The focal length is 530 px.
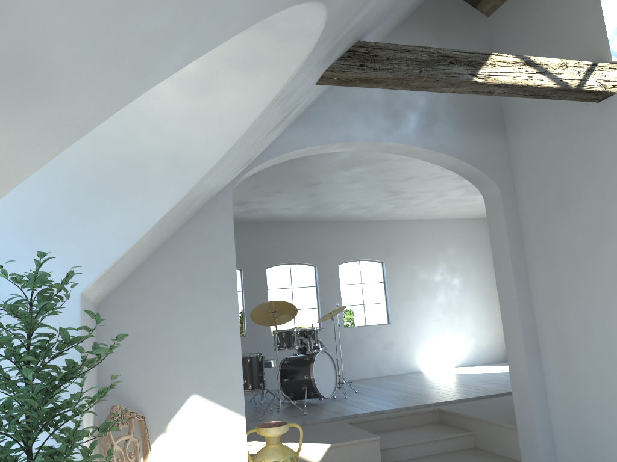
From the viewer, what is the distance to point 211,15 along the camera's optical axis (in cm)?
108

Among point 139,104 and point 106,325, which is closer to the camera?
point 139,104

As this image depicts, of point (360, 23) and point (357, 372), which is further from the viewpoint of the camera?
point (357, 372)

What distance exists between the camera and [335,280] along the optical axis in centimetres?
992

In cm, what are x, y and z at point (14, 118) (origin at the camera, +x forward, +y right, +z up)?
(79, -43, 17)

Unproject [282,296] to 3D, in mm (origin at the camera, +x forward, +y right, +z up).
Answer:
(9666, -474, -1183)

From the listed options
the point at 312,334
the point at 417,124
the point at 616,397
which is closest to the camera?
the point at 616,397

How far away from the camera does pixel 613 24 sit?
4154 mm

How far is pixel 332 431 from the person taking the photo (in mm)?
5437

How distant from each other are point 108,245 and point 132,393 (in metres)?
1.48

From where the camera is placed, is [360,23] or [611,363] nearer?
[360,23]

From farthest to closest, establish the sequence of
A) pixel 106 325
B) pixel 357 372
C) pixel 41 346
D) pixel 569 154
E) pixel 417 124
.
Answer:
pixel 357 372
pixel 417 124
pixel 569 154
pixel 106 325
pixel 41 346

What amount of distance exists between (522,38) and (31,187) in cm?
441

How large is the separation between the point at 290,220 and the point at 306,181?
2.62 m

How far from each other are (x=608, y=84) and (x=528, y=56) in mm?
720

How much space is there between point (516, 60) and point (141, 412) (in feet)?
12.0

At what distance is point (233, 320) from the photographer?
4094 mm

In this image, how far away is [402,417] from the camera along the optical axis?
6088 millimetres

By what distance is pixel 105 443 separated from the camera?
3182mm

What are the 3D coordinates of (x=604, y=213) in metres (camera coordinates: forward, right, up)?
(4.18, 2.31, 0.13)

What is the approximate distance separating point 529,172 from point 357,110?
1.71 metres

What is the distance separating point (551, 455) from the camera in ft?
15.5

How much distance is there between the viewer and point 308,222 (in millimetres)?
9976
